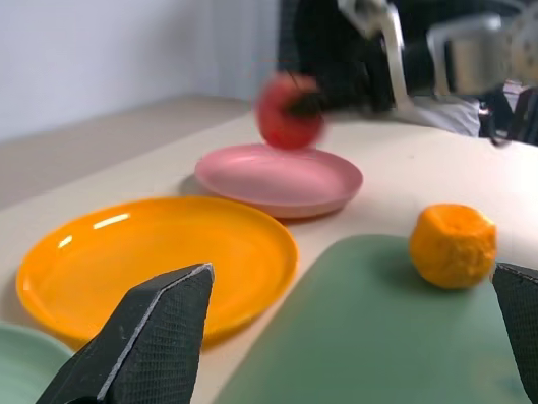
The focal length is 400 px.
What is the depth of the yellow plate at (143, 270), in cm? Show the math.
Actual size ~ 18.9 cm
Edges: (17, 276), (295, 265)
Apparent size = sqrt((295 - 17)**2 + (276 - 265)**2) = 278 px
Depth = focal length * actual size / apparent size = 400 * 18.9 / 278 = 27.2 cm
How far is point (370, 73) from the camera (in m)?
0.32
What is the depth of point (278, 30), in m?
1.11
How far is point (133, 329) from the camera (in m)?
0.07
